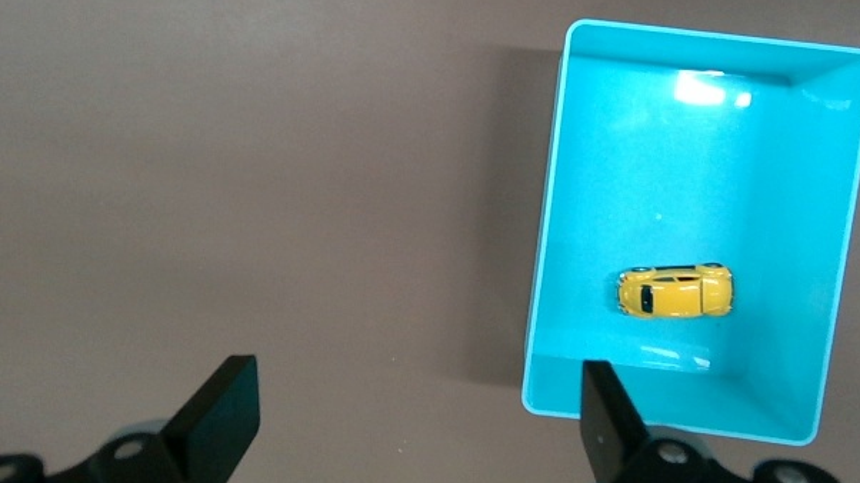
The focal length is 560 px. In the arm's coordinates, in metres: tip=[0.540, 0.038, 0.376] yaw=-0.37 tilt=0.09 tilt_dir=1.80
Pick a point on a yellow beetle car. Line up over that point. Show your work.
Yellow beetle car: pixel (676, 290)
Going straight down, the gripper lands at: (465, 217)
Error right in the image: about 0.189 m
Error up in the image: about -0.065 m
Image right, in the arm's axes = (cos(yaw), sin(yaw)) = (cos(-0.37), sin(-0.37)) = (0.932, -0.362)
Image up, in the arm's axes = (-sin(yaw), cos(yaw)) = (0.362, 0.932)
Move = error right * image right + error up * image up = 0.189 * (0.932, -0.362) + (-0.065) * (0.362, 0.932) = (0.153, -0.129) m
New position = tip + move = (0.540, 0.038) + (0.153, -0.129) = (0.693, -0.091) m
Distance to move = sqrt(0.153^2 + (-0.129)^2) = 0.200 m
Lined up already (within 0.02 m)? 0.200 >= 0.02, so no
